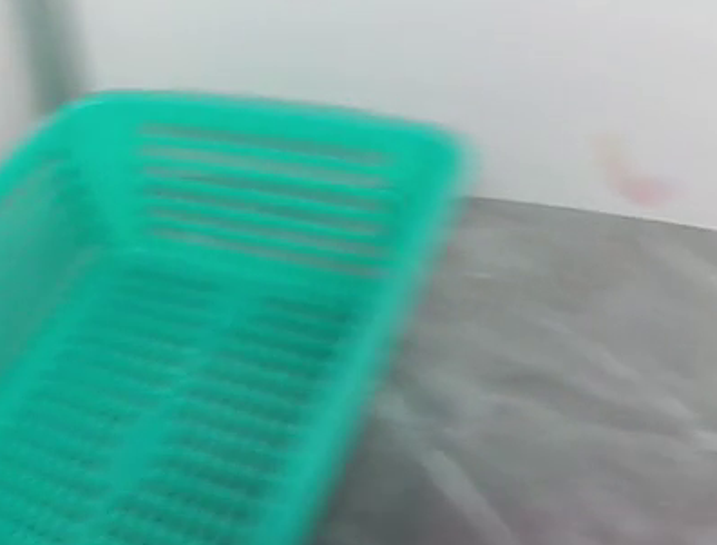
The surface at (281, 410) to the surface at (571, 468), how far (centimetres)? 15
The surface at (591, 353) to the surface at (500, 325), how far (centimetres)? 5
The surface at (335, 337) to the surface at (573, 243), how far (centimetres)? 17
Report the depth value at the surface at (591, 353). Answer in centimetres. 41
